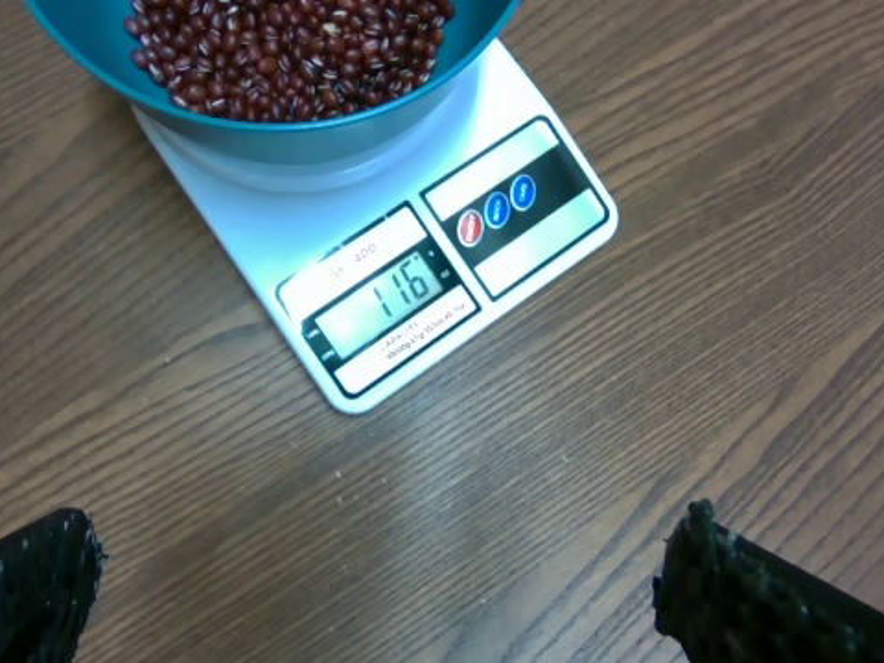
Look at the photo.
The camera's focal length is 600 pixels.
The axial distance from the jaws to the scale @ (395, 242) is 0.17 m.
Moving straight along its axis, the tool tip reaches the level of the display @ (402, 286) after 0.16 m.
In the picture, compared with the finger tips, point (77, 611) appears lower.
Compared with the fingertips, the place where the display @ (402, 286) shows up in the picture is higher.
